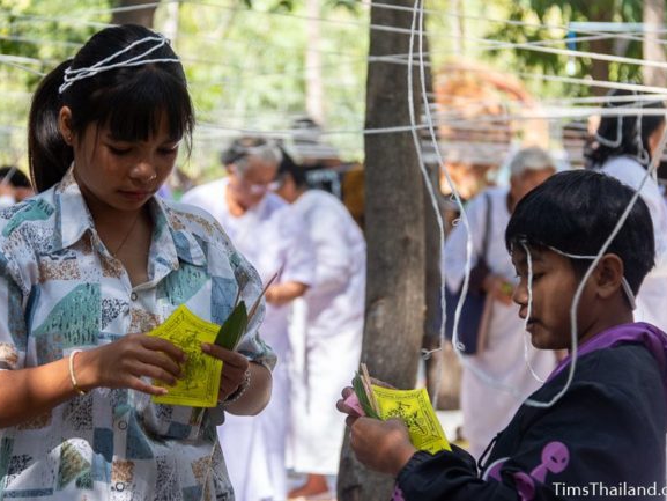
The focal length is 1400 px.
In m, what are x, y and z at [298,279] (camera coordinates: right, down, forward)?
(-0.21, 0.17, 8.28)

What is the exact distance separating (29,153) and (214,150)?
14.9 meters

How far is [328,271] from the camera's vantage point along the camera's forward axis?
28.3 ft

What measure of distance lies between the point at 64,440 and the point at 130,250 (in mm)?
419

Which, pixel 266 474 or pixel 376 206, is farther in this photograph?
pixel 266 474

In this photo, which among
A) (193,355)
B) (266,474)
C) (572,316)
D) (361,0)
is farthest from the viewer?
(266,474)

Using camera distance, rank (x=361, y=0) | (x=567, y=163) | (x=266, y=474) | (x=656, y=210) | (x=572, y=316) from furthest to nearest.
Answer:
(x=567, y=163), (x=266, y=474), (x=656, y=210), (x=361, y=0), (x=572, y=316)

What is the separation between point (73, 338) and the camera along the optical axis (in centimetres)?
271

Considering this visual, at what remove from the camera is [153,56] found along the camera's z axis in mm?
2914

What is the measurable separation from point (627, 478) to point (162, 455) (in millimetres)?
914

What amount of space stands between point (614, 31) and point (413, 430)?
420 centimetres

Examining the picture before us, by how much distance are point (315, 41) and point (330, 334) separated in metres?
16.7

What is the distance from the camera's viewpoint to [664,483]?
2520mm

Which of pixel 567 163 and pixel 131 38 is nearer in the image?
pixel 131 38

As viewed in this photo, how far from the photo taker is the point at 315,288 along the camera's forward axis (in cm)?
866

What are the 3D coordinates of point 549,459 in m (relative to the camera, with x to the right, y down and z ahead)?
(0.37, 0.35, 2.37)

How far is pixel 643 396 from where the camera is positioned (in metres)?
2.43

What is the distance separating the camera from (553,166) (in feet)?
25.6

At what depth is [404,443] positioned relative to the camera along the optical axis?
2549mm

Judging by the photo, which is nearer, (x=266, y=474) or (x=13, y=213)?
(x=13, y=213)

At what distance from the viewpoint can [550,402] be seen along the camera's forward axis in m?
2.41

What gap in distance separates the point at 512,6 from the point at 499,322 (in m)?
3.46

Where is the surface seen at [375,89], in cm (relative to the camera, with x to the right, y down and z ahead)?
(15, -58, 509)
